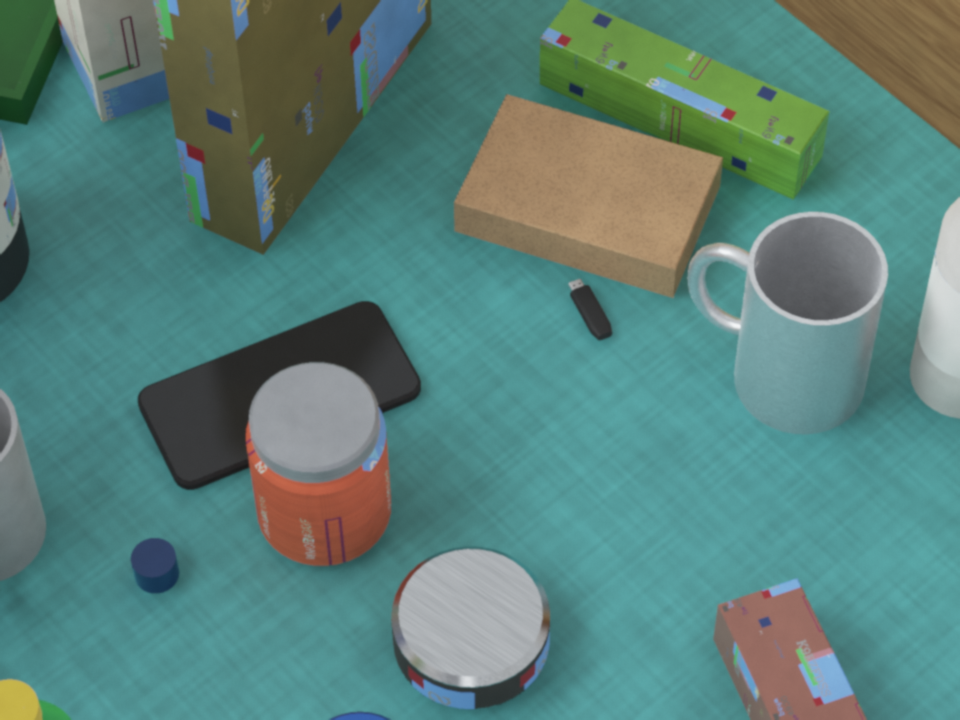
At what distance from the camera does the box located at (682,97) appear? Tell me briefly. Looks like 1.63 m.
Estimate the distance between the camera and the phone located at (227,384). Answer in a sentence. Its depth is about 1.56 m.
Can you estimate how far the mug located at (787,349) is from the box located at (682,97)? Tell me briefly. Approximately 0.21 m.
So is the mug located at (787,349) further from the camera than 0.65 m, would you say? Yes
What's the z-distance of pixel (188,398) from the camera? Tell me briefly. Somewhere near 1.55 m.
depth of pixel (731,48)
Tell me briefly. Maybe 1.71 m.
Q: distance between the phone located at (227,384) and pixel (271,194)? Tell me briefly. Approximately 0.12 m.
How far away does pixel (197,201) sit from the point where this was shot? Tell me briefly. 1.61 m or so.
